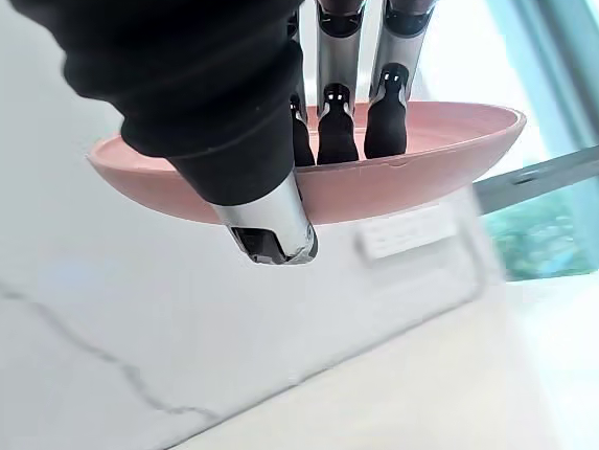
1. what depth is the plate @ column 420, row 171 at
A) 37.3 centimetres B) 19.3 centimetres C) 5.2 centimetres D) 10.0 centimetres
D
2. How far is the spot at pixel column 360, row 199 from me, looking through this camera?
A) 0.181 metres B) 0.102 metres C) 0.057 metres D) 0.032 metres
B
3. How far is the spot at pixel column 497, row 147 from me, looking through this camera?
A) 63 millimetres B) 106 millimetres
B
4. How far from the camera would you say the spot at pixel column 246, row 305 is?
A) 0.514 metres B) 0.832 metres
A
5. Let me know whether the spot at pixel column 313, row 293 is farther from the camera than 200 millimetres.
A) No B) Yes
B
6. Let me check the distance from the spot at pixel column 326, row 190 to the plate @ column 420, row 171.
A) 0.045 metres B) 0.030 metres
B
